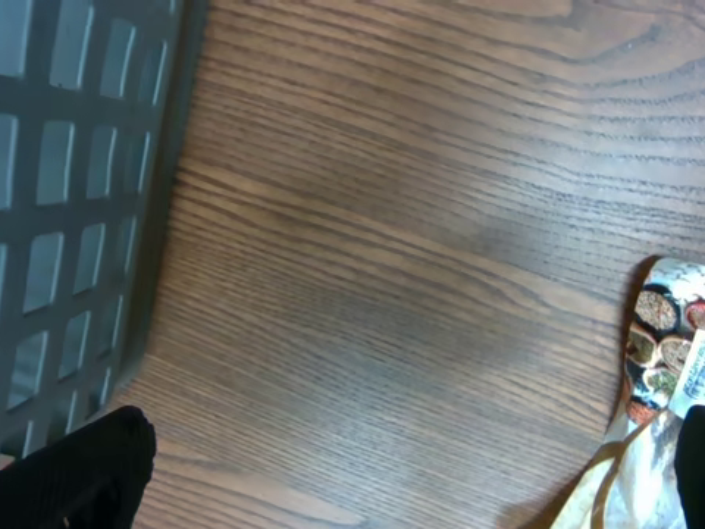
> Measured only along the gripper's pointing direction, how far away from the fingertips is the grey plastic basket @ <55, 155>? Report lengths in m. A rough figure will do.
0.08
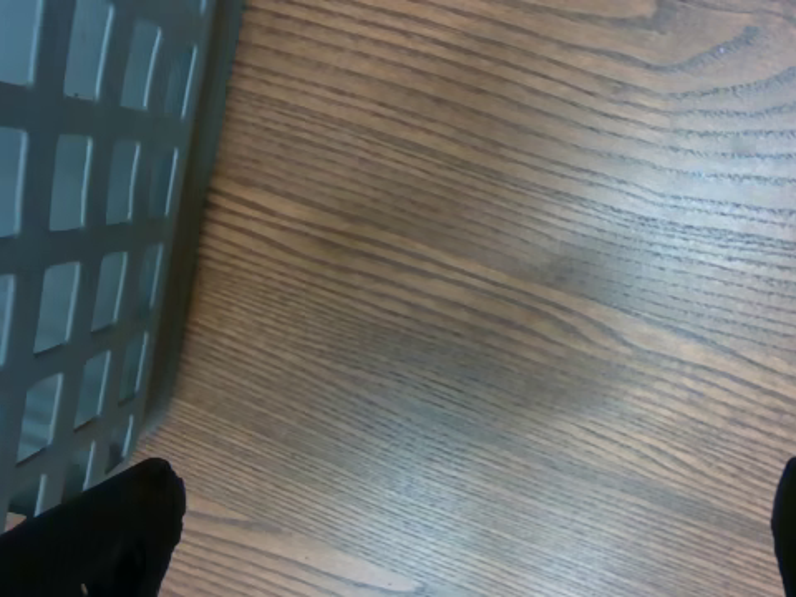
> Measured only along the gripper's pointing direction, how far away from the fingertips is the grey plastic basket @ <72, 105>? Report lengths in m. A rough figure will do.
0.08
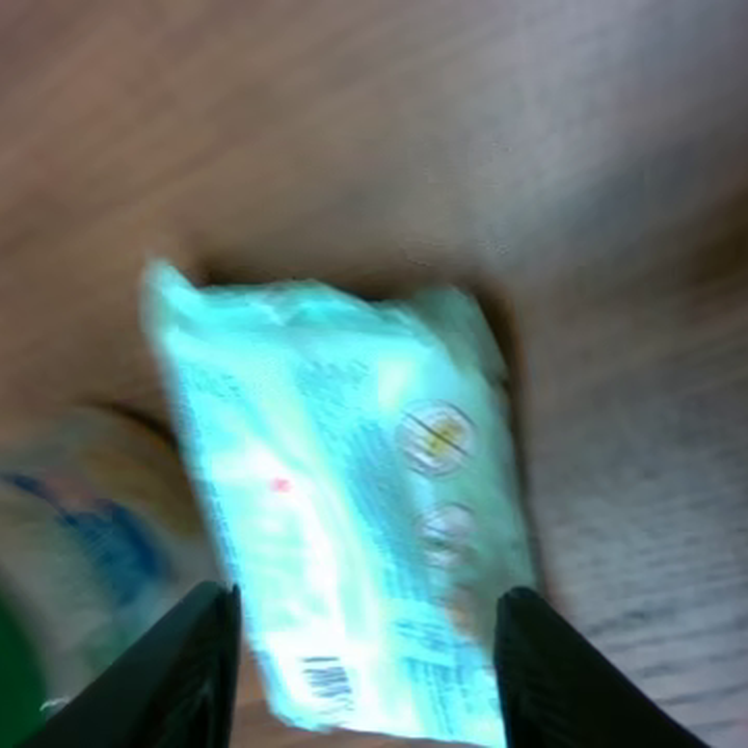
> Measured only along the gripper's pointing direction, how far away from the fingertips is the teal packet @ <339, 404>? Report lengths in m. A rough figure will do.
0.04
